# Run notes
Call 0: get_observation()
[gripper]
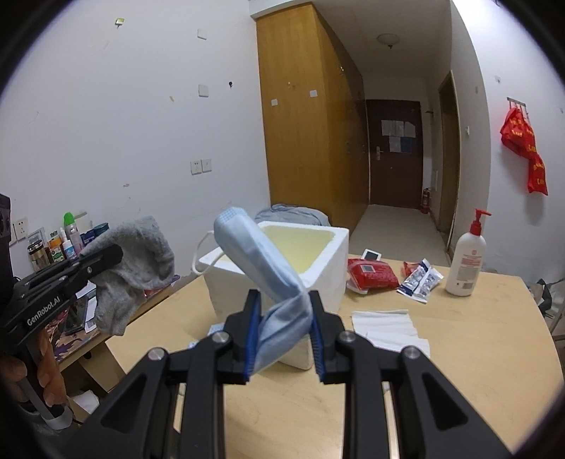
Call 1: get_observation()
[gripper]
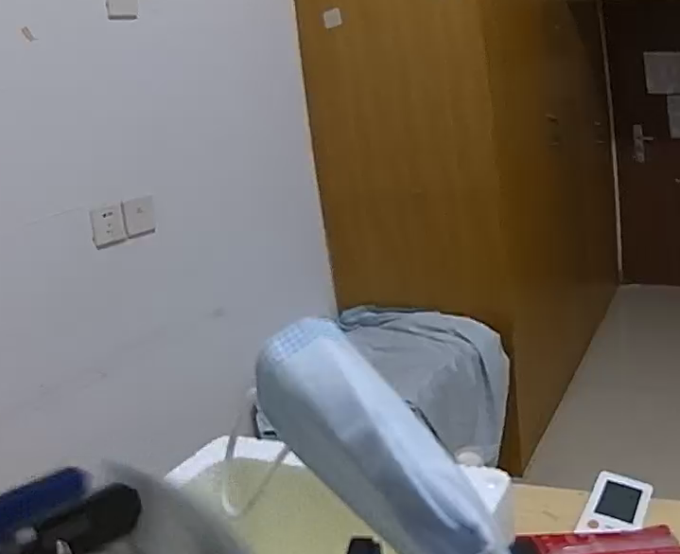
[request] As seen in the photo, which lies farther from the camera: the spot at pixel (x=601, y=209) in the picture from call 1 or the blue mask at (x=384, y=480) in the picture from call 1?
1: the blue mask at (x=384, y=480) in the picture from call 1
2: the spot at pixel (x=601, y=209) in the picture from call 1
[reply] 2
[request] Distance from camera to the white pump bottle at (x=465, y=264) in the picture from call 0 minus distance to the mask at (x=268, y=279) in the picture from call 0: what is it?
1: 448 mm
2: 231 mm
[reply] 2
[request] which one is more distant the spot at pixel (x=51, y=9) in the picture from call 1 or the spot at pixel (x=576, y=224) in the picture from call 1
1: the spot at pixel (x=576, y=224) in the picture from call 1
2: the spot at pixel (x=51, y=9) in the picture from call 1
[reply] 1
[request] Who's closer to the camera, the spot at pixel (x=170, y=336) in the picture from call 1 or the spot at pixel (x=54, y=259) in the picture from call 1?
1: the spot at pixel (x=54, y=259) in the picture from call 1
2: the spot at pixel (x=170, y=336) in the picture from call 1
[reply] 1
